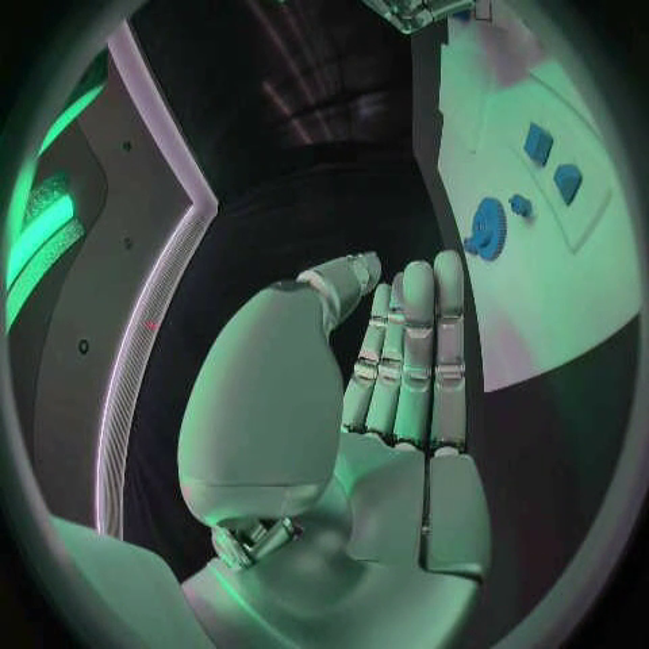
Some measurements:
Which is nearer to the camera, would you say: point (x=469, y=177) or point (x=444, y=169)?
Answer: Point (x=469, y=177) is closest.
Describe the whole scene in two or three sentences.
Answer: A pale robotic hand with jointed fingers fills the middle of a round, dark-edged view. To the right, a few blue parts, including a toothed gear, rest on a white surface. Glowing green shapes and a pale, bent strip are on the left.
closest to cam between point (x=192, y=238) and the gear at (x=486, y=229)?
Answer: That's the gear at (x=486, y=229).
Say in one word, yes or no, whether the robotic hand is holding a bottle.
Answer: No
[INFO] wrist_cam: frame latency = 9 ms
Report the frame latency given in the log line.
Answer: The frame latency is 9 ms.
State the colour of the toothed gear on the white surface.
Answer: The toothed gear is blue.
